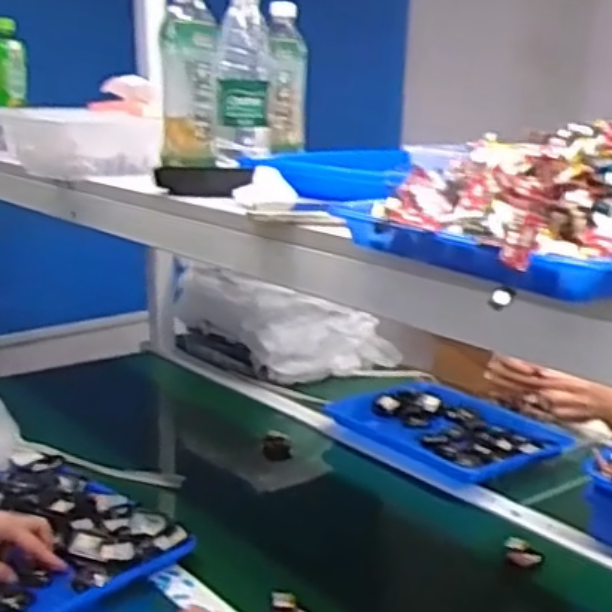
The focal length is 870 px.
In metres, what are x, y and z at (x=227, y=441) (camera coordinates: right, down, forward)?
(-0.160, 0.276, 1.774)

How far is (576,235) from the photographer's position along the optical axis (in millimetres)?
491

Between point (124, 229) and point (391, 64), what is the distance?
1.723m

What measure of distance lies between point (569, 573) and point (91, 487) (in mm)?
563

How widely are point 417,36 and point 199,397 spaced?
4.935 feet

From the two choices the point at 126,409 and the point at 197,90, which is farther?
the point at 126,409

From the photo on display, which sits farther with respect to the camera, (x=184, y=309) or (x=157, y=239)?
(x=184, y=309)

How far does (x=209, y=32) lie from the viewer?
36.18 inches

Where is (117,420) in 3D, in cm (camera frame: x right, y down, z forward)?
(-37.1, 22.5, 171.1)

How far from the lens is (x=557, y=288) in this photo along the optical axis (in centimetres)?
46.7

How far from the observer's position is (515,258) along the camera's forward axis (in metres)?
0.463

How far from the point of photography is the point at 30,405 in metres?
1.600

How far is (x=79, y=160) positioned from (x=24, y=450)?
431 millimetres

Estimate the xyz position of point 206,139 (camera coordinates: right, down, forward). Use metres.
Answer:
(-0.105, -0.175, 0.930)

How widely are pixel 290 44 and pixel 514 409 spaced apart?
0.671 metres

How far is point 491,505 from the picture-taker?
3.689ft

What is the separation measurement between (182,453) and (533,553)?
0.960 meters

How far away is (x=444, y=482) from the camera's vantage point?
118.6 cm

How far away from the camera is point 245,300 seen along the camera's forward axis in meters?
1.473

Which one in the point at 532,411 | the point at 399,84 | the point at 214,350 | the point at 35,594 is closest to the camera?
the point at 35,594

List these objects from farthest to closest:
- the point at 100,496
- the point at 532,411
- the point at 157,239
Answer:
1. the point at 532,411
2. the point at 157,239
3. the point at 100,496

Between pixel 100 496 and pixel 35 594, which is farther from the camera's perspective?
pixel 100 496

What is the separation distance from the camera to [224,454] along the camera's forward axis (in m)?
1.777
